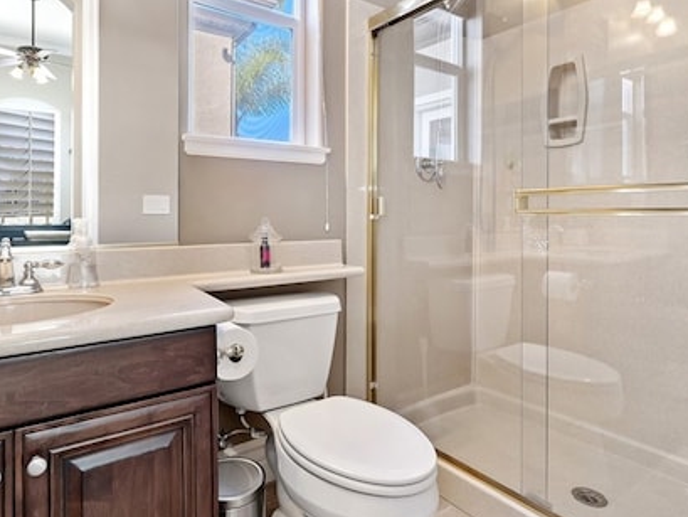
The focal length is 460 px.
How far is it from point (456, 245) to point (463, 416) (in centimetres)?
78

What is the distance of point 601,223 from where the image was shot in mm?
1937

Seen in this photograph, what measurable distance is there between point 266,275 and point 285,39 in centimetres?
100

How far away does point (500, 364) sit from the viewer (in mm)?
2192

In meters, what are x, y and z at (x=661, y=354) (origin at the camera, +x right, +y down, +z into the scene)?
(1.19, 0.36, 1.85)

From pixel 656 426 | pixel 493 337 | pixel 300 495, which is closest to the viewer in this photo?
pixel 300 495

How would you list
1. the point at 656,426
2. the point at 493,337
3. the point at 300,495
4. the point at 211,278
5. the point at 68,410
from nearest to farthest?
1. the point at 68,410
2. the point at 300,495
3. the point at 211,278
4. the point at 656,426
5. the point at 493,337

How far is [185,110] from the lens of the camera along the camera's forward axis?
4.99ft

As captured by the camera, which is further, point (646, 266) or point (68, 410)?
point (646, 266)

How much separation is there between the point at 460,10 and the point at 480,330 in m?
1.43

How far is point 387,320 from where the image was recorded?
82.8 inches

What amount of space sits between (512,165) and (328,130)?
0.84 metres

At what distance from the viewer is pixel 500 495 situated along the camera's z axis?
1.62 m

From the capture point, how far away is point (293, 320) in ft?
4.71

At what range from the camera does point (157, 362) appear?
921 millimetres

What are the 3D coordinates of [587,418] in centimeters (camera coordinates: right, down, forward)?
(97, 64, 195)

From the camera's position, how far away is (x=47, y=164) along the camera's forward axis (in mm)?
1271

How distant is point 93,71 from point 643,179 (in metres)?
2.00

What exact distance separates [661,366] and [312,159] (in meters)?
1.54

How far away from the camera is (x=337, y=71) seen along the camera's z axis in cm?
190

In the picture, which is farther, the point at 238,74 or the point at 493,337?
the point at 493,337

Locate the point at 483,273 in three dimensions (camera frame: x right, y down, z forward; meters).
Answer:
(0.64, 0.07, 2.20)

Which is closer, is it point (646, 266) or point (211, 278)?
point (211, 278)
